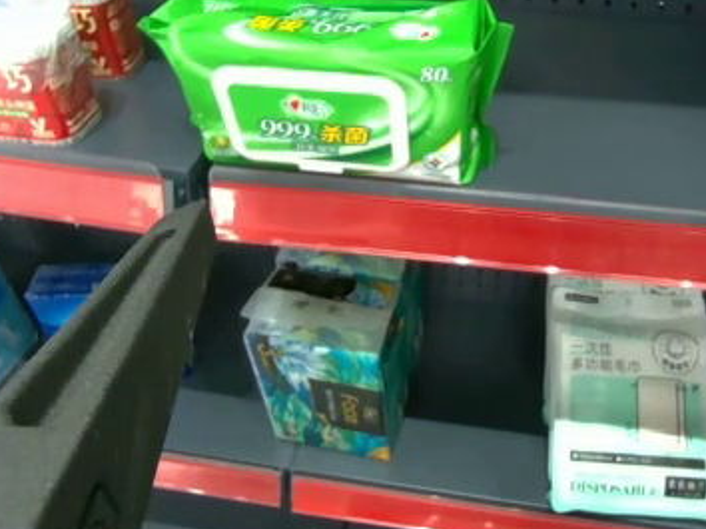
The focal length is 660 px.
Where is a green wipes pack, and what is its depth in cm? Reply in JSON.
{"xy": [338, 84], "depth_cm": 36.1}
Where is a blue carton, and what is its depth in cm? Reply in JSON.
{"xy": [64, 284], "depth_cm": 69.5}
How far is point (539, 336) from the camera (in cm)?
82.7
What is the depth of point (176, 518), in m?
1.009
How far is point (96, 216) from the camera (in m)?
0.431
